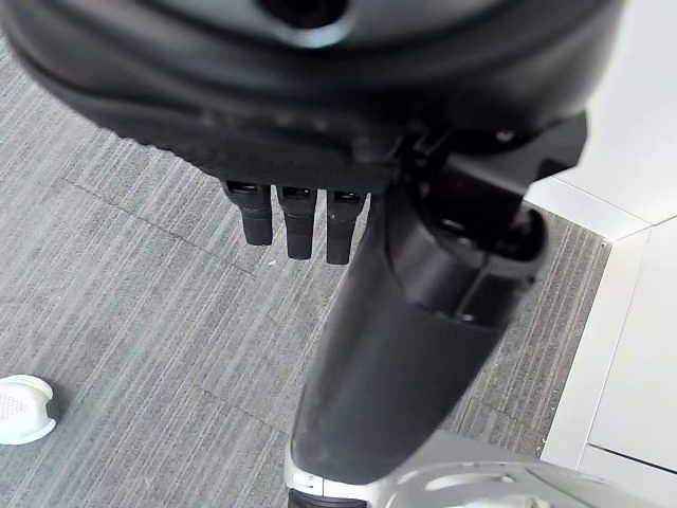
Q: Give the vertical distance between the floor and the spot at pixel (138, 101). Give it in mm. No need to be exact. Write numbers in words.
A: Six hundred thirty-three millimetres
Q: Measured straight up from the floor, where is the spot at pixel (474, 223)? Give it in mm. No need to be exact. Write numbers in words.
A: Six hundred twenty-four millimetres
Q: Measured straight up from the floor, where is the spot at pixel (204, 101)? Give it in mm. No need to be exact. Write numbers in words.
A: Six hundred thirty-four millimetres
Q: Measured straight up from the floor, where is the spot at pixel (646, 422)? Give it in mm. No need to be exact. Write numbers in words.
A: Two hundred nine millimetres
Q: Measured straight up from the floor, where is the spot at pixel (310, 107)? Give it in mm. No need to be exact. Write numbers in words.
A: Six hundred thirty-three millimetres
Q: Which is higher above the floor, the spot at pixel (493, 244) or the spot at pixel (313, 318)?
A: The spot at pixel (493, 244)
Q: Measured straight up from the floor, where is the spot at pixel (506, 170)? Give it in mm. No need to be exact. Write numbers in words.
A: Six hundred twenty-eight millimetres
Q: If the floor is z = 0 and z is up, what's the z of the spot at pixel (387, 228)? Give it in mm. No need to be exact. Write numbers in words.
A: Six hundred twenty-one millimetres
